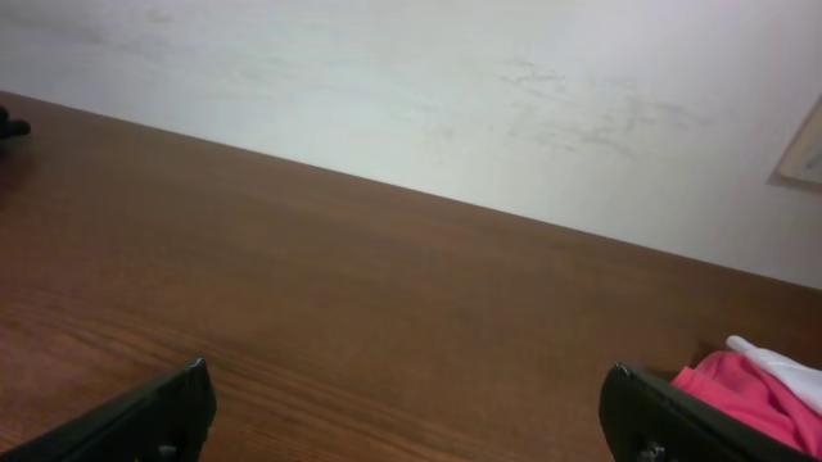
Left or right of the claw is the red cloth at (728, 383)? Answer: right
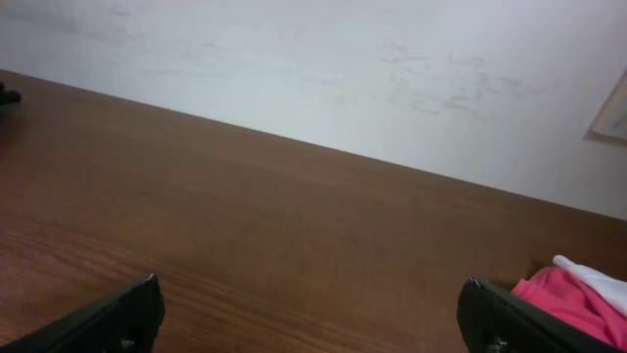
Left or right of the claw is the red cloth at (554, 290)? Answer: right
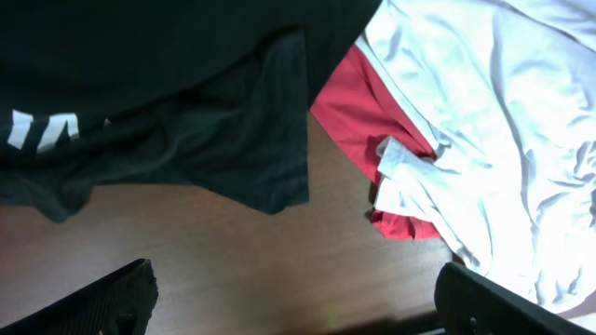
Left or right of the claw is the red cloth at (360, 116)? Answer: right
